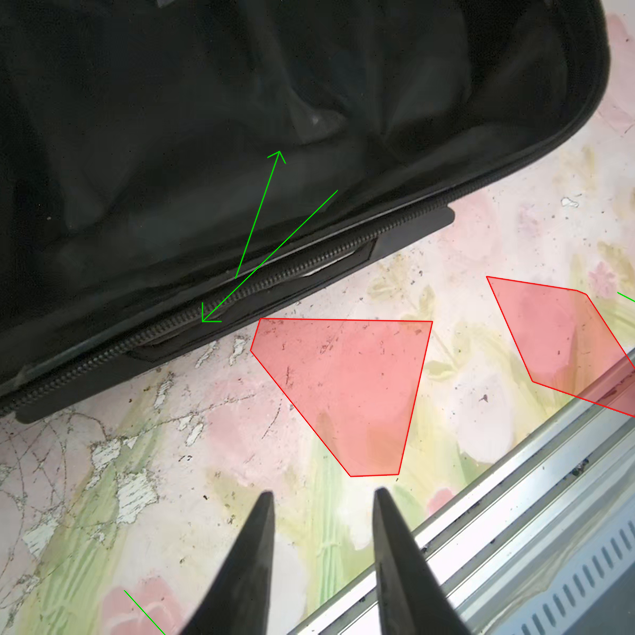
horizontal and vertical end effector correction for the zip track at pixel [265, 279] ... 0.02 m to the left; 0.03 m up.
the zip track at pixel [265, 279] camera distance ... 0.14 m.
